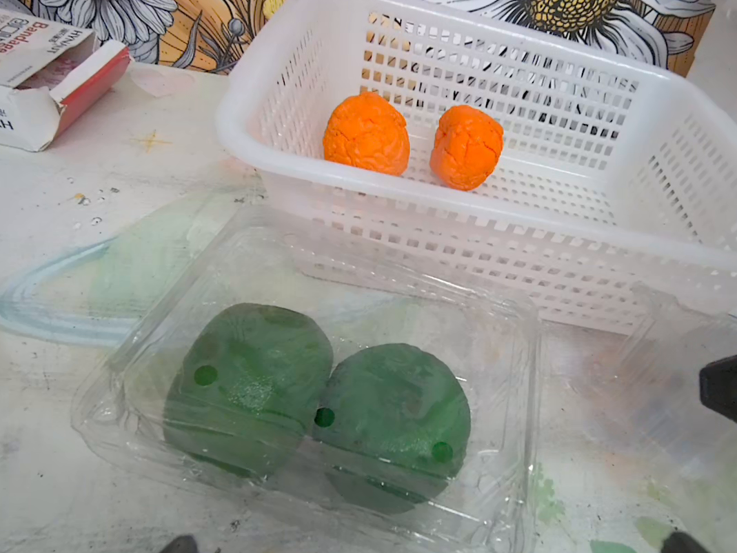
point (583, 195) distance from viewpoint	43 cm
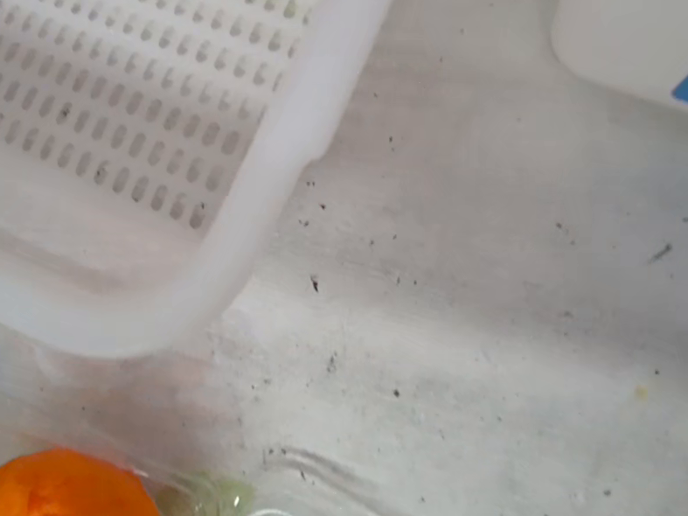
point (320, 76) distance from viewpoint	15 cm
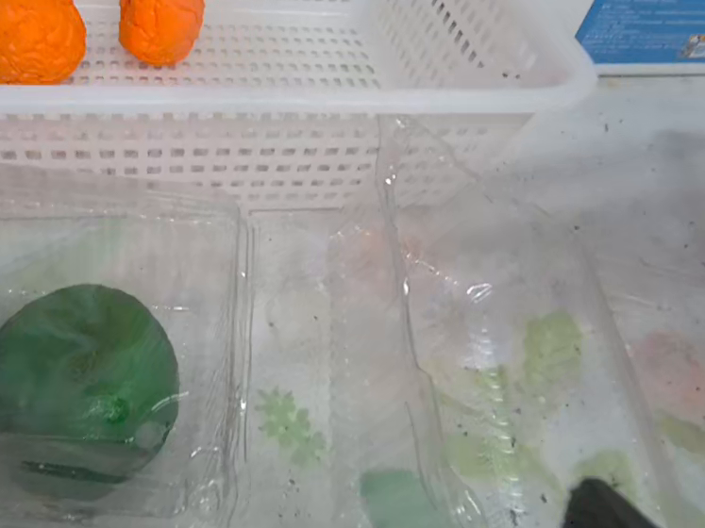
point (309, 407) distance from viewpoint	29 cm
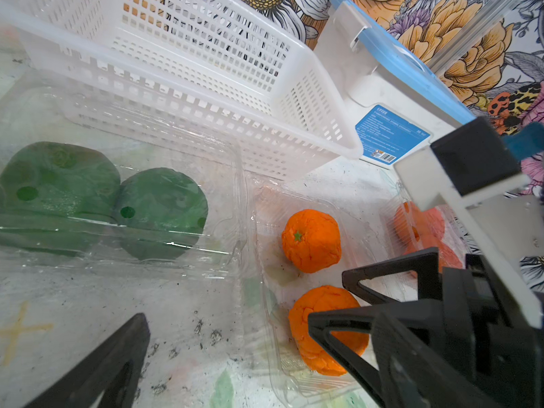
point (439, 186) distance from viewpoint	13 cm
